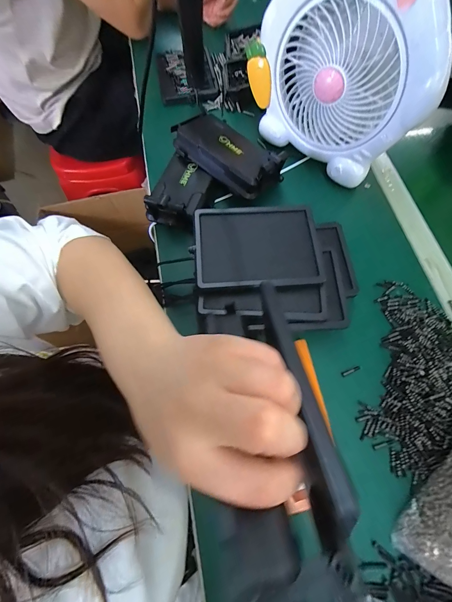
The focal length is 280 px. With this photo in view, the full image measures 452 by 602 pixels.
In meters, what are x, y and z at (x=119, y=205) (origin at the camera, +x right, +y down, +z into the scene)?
(-0.349, -0.319, 0.909)

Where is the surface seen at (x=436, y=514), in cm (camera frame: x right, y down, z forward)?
(22.0, 22.1, 30.0)

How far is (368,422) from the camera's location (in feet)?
1.16

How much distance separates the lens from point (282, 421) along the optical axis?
0.12 metres

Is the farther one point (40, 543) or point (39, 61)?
point (39, 61)

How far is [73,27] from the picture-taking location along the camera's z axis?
22.44 inches

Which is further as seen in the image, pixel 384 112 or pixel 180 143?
pixel 180 143

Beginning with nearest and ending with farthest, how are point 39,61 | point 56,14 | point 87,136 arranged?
point 56,14, point 39,61, point 87,136

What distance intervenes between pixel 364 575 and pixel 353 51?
59.1 centimetres

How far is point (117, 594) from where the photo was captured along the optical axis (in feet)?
0.66

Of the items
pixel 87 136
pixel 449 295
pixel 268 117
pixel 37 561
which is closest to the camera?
pixel 37 561

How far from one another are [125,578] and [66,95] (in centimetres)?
87.4

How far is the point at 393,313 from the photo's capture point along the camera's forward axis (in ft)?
1.28

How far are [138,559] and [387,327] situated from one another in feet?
1.20

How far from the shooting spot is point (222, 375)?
14.3 cm

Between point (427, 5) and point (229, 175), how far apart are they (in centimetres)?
28.3

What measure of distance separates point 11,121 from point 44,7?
5.834 ft

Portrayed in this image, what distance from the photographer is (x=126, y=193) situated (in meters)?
0.85

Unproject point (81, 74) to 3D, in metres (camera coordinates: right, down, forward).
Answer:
(-0.359, -0.566, 0.661)

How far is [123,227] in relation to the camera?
1.08 metres

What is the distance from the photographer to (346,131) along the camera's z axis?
15.14 inches

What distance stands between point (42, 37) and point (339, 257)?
777 millimetres

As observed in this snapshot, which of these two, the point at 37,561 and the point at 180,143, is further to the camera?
the point at 180,143
